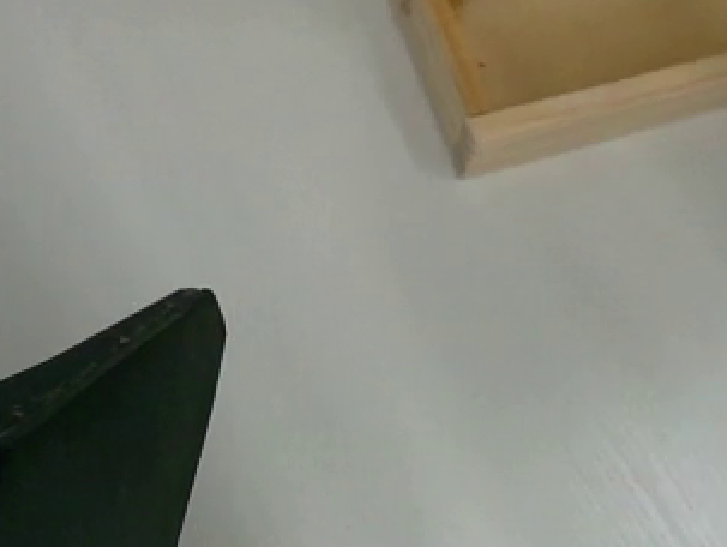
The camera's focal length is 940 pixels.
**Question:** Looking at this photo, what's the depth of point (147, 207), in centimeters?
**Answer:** 53.3 centimeters.

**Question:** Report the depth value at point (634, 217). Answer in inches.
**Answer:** 21.8 inches.

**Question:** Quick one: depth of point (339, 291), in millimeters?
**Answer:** 525 millimeters.

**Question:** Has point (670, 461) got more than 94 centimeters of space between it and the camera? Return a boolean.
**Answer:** False

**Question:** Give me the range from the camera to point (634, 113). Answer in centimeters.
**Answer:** 54.3 centimeters.

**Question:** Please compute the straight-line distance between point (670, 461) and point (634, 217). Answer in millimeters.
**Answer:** 145 millimeters.

